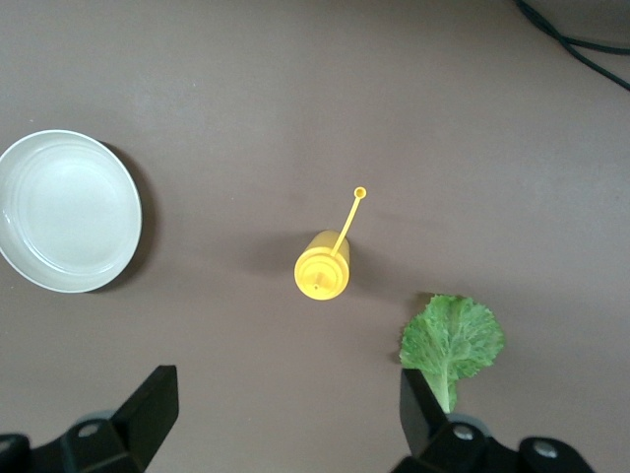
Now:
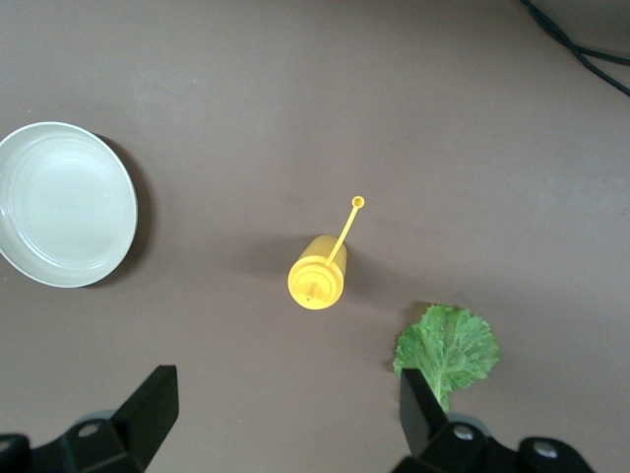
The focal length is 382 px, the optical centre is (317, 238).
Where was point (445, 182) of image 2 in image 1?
[443, 174]
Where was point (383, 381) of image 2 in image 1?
[390, 373]
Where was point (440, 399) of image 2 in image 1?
[447, 389]
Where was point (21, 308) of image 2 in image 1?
[28, 316]
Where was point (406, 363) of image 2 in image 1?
[412, 354]
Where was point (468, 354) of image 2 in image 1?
[472, 342]
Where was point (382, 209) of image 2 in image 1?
[382, 203]
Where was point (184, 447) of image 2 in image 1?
[195, 449]
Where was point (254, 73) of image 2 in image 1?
[252, 75]
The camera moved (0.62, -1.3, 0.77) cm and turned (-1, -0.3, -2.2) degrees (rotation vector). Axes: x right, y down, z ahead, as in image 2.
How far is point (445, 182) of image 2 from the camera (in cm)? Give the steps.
Same point in image 1: (443, 174)
Lens distortion: small
Corrected for the turn = (443, 174) rotated by (1, 0.3, 2.2) degrees = (448, 172)
Parallax in y = 172 - 182 = -10 px
Pixels from centre = 172 - 238 = -66 px
Depth = (focal length * move down - pixels from centre * move ahead) / parallax = (382 * (-1.3) - (-66) * 0.77) / (-10) = (-496.6 - (-50.82)) / (-10) = -445.78 / (-10) = 44.6 cm
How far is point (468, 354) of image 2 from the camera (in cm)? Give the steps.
Same point in image 1: (472, 342)
Lens distortion: small
Corrected for the turn = (472, 342) rotated by (1, 0.3, 2.2) degrees = (470, 341)
Parallax in y = 341 - 354 = -13 px
Pixels from centre = 341 - 238 = 103 px
Depth = (focal length * move down - pixels from centre * move ahead) / parallax = (382 * (-1.3) - 103 * 0.77) / (-13) = (-496.6 - 79.31) / (-13) = -575.91 / (-13) = 44.3 cm
